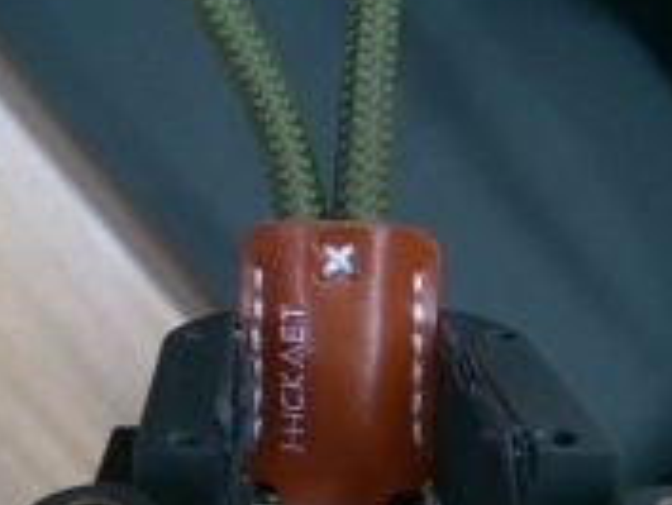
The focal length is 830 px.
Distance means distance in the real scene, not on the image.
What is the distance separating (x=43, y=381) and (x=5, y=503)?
3.2 cm

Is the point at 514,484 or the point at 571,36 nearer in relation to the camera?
the point at 514,484

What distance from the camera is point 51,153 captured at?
0.221m

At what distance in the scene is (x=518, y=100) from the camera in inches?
9.75

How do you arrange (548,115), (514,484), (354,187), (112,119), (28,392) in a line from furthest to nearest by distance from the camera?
(548,115) > (112,119) > (28,392) > (354,187) > (514,484)

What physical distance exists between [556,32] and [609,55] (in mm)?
17

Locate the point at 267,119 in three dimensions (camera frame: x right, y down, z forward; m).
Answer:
(-0.008, -0.015, 0.099)

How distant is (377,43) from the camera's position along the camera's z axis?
0.101 meters

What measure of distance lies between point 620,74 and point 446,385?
190 mm

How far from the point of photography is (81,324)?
21.2cm

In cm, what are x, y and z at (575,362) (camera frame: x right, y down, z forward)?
(6.6, 3.1, 23.2)

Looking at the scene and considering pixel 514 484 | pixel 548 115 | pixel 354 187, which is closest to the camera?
pixel 514 484

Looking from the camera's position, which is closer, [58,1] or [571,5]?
[58,1]

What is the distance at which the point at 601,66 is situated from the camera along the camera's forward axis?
25.5 cm

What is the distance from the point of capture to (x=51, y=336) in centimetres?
21.0

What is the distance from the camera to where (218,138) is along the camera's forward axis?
9.04 inches

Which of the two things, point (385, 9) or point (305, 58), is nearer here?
point (385, 9)

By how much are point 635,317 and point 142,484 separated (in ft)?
0.640

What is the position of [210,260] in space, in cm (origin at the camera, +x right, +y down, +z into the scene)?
(-3.4, 0.2, 22.1)

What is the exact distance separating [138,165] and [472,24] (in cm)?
10.5

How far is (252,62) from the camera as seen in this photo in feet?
0.324

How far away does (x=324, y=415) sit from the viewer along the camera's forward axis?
9.2 centimetres
